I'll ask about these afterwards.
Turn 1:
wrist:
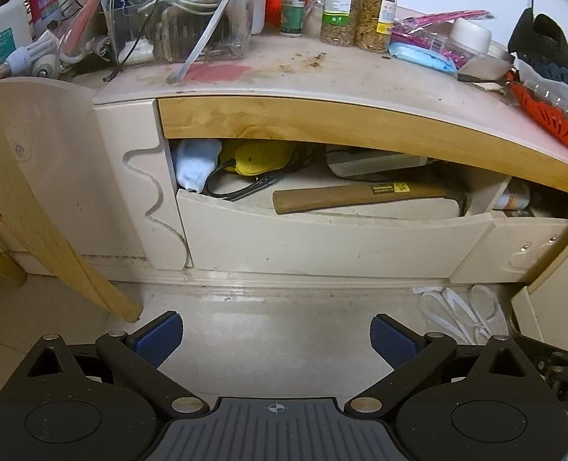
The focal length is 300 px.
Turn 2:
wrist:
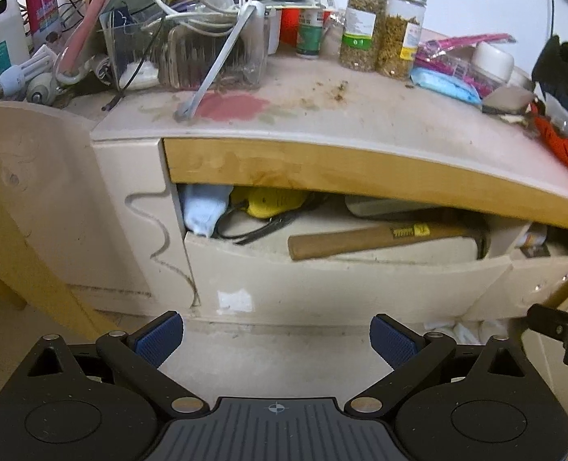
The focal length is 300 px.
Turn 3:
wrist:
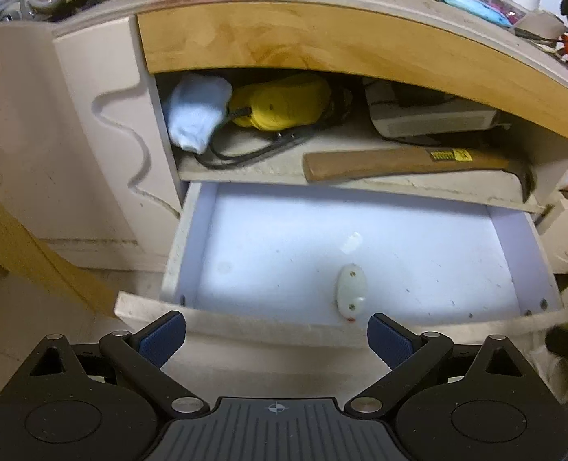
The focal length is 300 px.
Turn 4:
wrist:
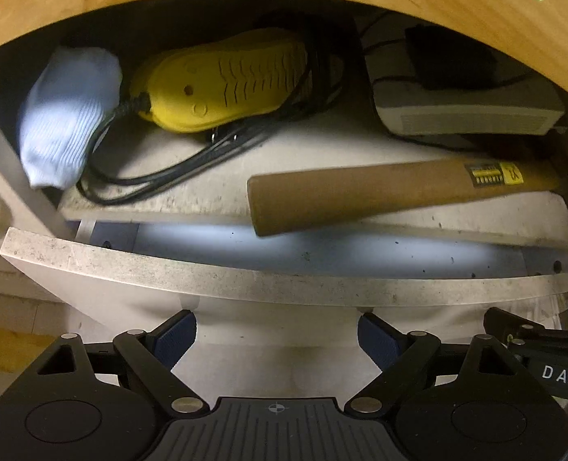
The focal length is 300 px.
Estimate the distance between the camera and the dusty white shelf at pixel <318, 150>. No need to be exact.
Around 186 mm.
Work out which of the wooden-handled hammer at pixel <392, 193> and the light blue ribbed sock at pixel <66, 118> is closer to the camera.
The light blue ribbed sock is nearer.
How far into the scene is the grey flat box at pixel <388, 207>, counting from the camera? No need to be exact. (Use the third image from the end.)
Depth: 398 mm.
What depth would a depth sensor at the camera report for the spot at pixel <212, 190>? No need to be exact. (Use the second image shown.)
About 334 mm from the camera.
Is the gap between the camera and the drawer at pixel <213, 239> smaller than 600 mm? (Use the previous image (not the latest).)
Yes
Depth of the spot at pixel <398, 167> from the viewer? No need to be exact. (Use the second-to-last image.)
Maybe 279 mm.
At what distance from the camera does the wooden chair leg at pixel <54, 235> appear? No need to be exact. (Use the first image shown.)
The camera is 258 mm from the wooden chair leg at pixel <54, 235>.
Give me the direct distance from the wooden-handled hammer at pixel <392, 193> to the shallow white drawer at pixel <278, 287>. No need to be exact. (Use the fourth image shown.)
That's roughly 78 mm.
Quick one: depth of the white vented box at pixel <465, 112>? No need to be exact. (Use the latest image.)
About 164 mm from the camera.
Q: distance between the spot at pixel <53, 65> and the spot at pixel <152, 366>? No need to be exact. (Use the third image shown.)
Just about 235 mm.
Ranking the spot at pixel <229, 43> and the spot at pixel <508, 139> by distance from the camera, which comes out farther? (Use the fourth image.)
The spot at pixel <508, 139> sits farther back.
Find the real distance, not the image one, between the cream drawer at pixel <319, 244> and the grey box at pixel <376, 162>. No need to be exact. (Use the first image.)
I get 143 mm.
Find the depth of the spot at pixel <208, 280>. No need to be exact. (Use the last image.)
Its depth is about 123 mm.
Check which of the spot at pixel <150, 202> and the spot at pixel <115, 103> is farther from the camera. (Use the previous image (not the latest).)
The spot at pixel <150, 202> is further.
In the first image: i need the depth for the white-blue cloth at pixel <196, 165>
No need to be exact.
It's roughly 355 mm from the lens.
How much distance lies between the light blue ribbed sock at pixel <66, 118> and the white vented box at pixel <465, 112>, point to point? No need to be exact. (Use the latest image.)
About 232 mm, straight-line.
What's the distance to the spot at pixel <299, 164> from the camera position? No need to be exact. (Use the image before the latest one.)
The camera is 294 mm from the spot at pixel <299, 164>.
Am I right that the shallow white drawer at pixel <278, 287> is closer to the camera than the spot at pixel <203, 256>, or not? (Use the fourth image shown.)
Yes
